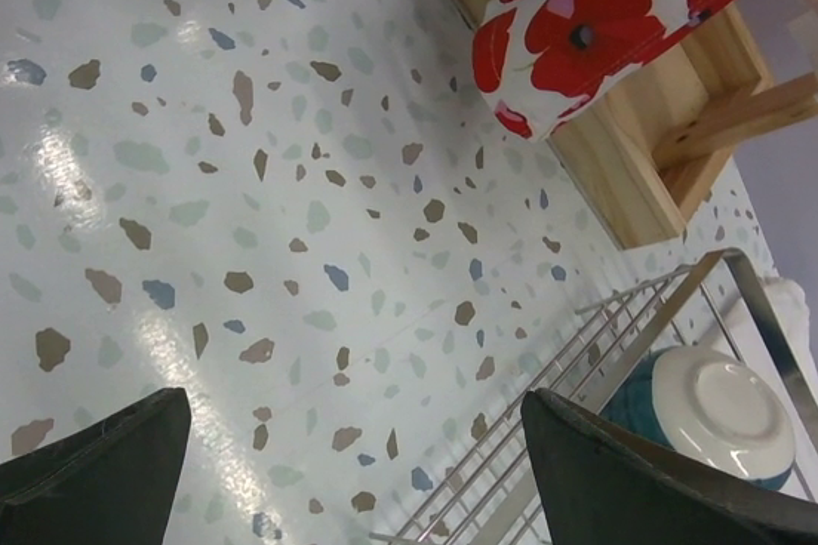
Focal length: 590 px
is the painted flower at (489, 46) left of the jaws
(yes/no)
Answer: No
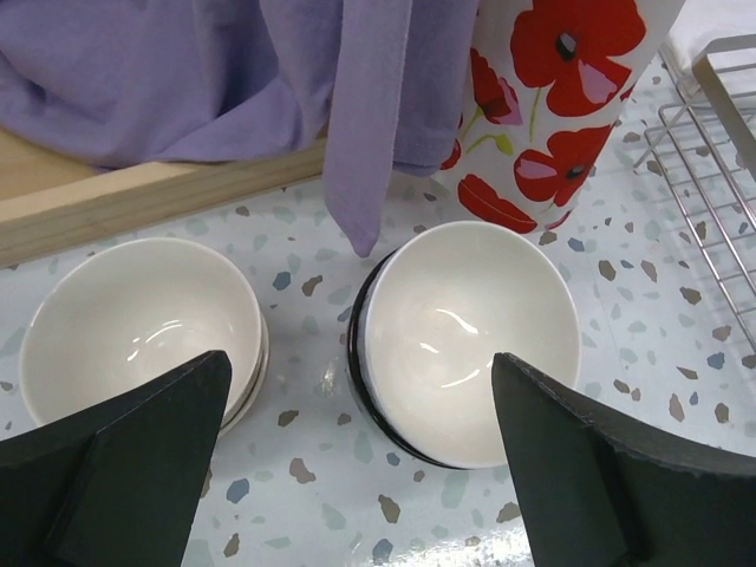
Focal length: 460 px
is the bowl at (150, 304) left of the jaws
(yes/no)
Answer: Yes
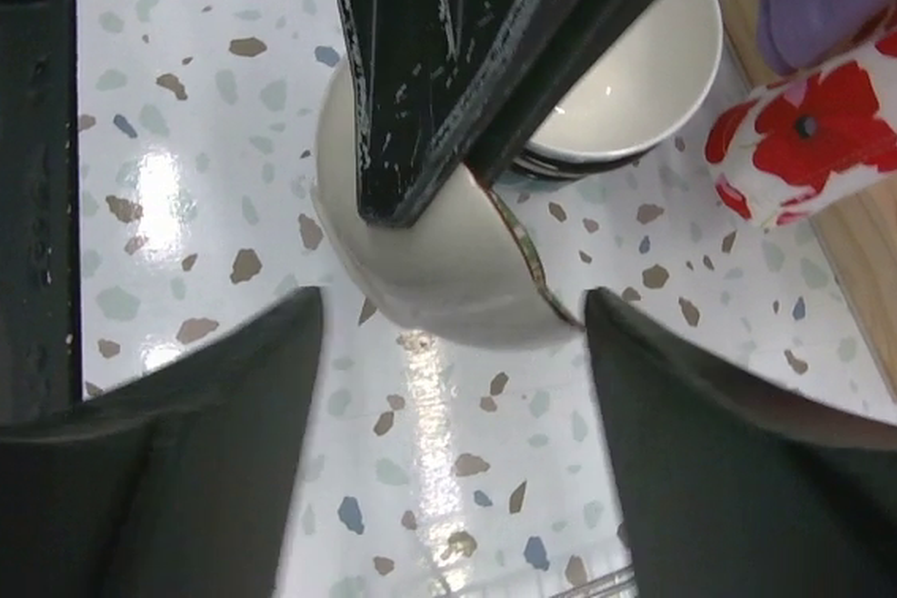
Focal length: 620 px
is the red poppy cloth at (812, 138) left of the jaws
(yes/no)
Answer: No
